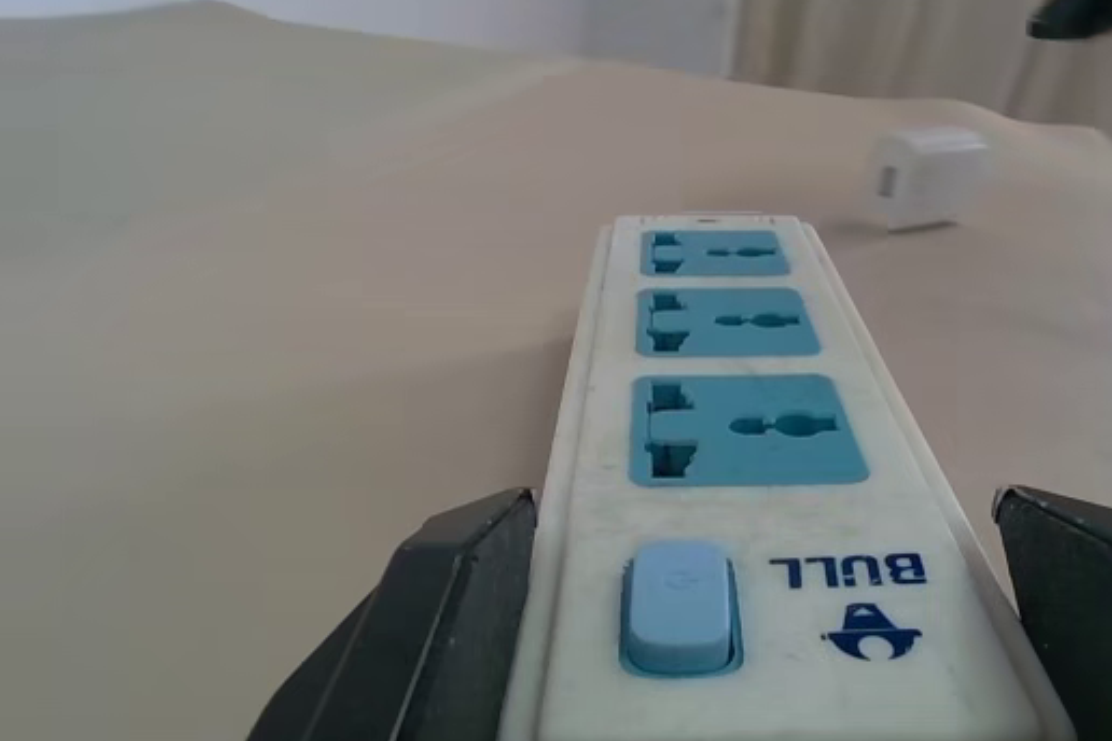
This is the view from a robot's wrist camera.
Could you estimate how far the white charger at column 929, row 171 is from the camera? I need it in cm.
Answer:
33.7 cm
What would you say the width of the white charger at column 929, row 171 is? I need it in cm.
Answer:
3.8 cm
